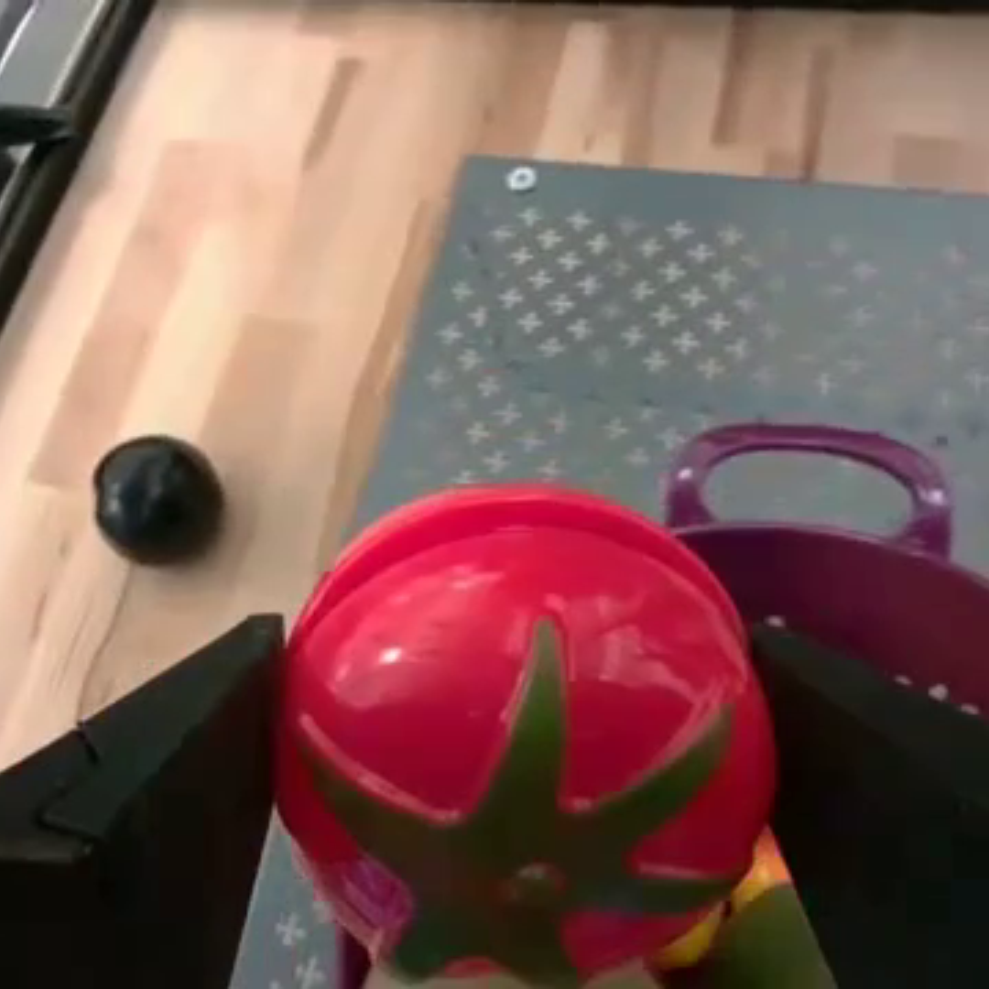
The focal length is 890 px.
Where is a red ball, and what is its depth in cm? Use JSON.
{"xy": [520, 718], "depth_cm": 8.1}
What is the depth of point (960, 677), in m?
0.171
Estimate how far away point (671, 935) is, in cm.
8.6
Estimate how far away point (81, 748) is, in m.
0.071
